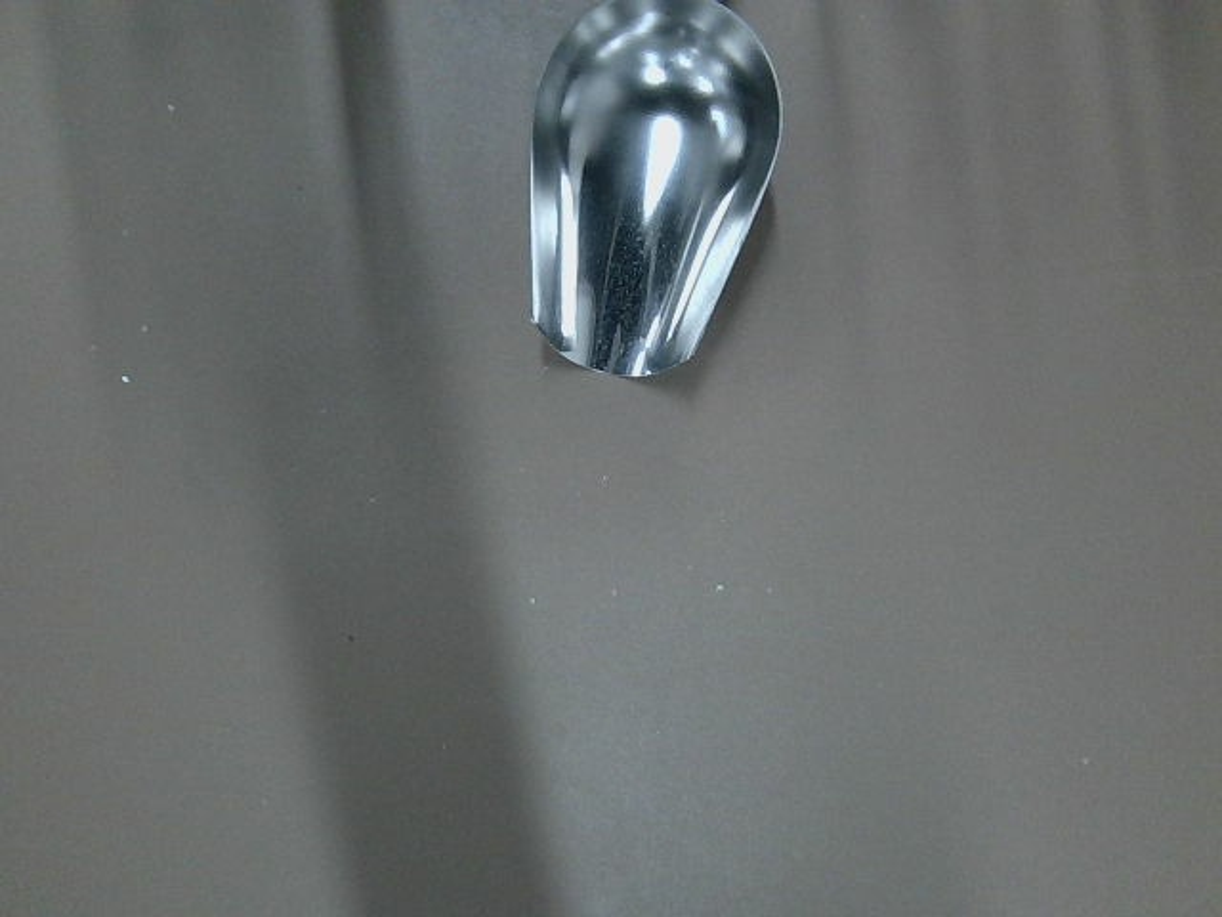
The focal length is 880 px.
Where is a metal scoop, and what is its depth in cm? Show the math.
Pixel: (659, 96)
Endpoints: (534, 185), (765, 190)
Apparent size = √((765 − 534)² + (190 − 185)²) = 231 px
Physical size ≈ 9.3 cm
Depth = focal length × physical size / apparent size = 880 × 9.3 / 231 = 35.4 cm
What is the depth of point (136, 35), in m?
0.38
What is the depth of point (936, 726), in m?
0.39
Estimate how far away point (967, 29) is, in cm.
37.5
